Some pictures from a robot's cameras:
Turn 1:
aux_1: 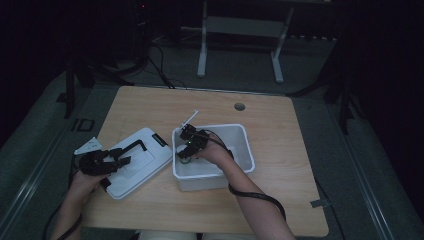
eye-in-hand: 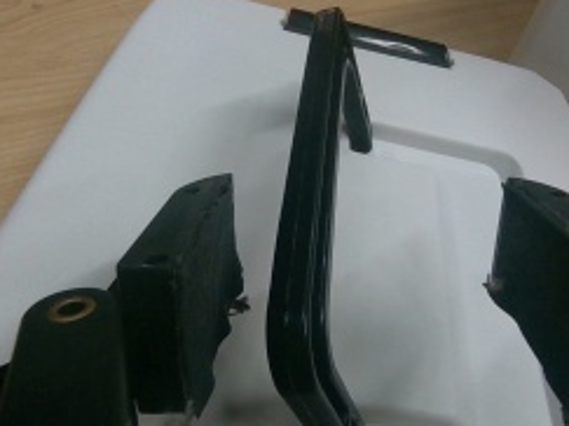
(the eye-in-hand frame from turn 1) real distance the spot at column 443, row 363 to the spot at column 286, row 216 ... 6.7 centimetres.
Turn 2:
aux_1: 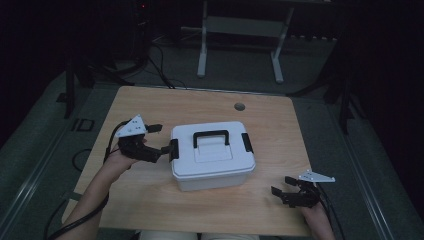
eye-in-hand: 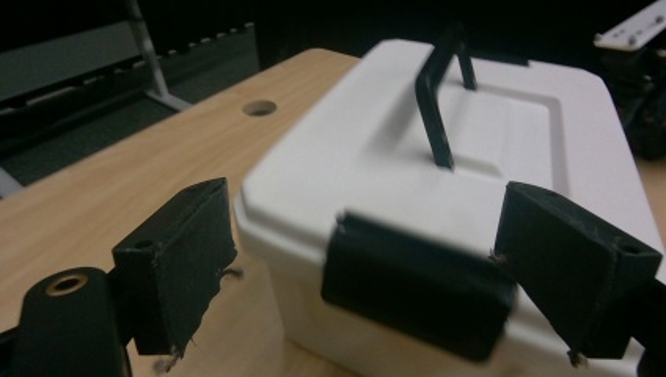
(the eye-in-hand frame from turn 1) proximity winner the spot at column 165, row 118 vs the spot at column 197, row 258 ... The spot at column 197, row 258.
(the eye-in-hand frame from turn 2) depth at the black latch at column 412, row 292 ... 12.5 centimetres.
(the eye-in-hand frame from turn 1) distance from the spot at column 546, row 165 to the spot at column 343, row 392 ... 13.4 centimetres.
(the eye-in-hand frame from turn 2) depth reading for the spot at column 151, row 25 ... 207.1 centimetres.
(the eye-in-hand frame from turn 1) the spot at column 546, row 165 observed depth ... 17.0 centimetres.
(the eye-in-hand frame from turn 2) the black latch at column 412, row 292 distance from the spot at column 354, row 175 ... 6.3 centimetres.
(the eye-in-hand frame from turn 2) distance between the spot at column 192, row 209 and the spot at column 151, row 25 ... 247.4 centimetres.
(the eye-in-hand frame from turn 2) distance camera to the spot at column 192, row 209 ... 7.9 centimetres.
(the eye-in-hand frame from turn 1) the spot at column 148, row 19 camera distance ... 18.5 centimetres.
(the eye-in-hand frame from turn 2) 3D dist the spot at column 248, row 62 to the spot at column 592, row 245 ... 235.0 centimetres.
